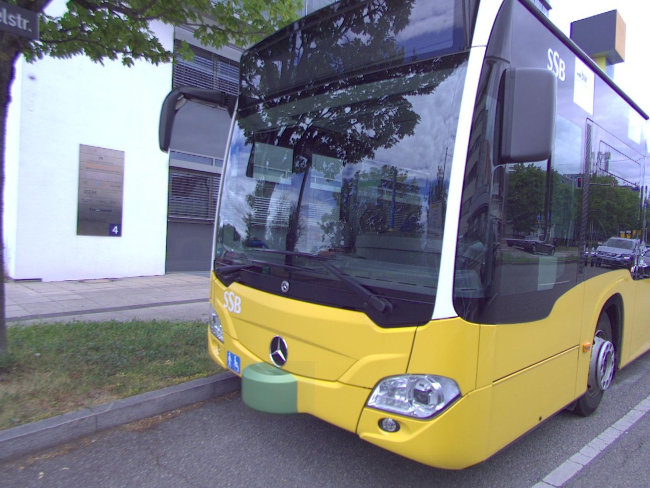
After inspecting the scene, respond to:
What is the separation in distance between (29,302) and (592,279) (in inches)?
303

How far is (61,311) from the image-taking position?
21.4ft

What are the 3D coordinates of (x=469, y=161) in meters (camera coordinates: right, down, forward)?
(0.68, -0.38, 2.13)

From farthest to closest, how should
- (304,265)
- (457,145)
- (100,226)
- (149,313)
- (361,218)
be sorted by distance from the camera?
(100,226), (149,313), (361,218), (304,265), (457,145)

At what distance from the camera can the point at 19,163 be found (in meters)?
9.33

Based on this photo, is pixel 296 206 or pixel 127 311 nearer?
pixel 296 206

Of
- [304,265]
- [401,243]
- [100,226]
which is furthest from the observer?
[100,226]

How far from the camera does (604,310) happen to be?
14.8 ft

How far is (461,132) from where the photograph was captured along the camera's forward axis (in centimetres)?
230

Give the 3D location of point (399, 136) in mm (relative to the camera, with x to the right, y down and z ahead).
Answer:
(770, -1070, 4664)

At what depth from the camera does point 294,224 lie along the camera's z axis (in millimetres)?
4678

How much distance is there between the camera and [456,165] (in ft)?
7.27

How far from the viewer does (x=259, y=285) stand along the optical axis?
3258 mm

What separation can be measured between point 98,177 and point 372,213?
9416mm

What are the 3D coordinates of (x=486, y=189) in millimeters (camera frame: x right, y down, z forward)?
(792, -256, 2207)

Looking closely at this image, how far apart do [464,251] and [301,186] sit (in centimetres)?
255

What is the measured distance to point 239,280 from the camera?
139 inches

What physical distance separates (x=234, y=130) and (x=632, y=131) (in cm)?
362

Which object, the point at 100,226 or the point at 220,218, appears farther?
the point at 100,226

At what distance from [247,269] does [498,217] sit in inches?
74.3

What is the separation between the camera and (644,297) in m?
4.83

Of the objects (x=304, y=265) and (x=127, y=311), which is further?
(x=127, y=311)

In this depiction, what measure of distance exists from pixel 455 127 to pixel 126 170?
33.8ft
